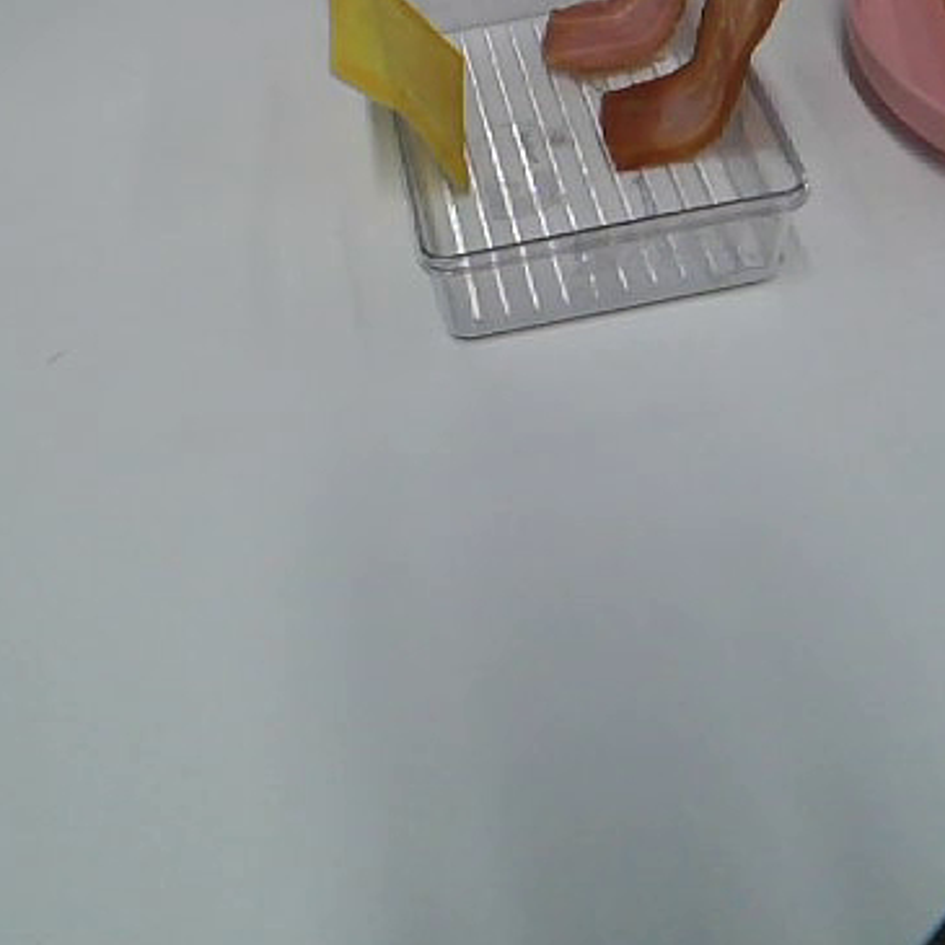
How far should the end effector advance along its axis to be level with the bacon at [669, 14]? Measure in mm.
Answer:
~433 mm
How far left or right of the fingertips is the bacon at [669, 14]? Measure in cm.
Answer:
right 9.0 cm
